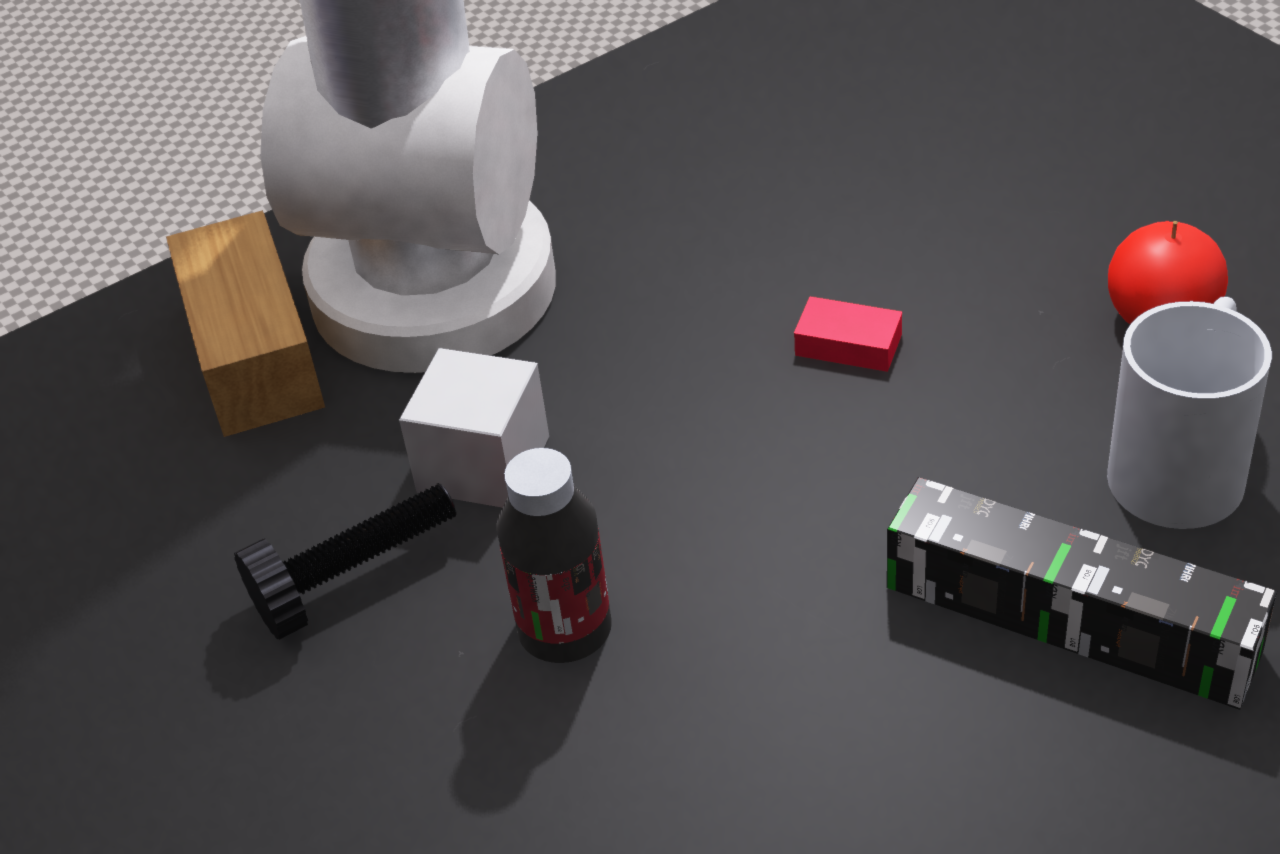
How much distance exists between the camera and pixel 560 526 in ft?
2.83

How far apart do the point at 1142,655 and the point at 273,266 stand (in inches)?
20.40

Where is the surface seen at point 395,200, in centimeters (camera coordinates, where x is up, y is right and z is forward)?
(11.9, -12.9, 100.5)

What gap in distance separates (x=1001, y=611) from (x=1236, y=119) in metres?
0.44

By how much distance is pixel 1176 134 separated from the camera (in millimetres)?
1174

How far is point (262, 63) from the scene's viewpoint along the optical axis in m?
2.75

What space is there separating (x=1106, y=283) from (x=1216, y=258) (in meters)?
0.08

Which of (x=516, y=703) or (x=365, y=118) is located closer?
(x=516, y=703)

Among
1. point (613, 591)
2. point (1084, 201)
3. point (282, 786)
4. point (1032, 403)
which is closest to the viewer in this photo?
point (282, 786)

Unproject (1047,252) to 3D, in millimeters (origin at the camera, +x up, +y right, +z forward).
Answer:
(101, 236, 1105)

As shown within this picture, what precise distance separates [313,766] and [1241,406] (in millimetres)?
464

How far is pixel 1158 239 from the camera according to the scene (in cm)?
101.7

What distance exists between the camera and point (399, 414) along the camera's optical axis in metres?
1.05

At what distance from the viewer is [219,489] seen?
1023mm

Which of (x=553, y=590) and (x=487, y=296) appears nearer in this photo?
(x=553, y=590)

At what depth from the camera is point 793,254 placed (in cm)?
112.2

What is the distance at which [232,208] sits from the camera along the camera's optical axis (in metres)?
2.51
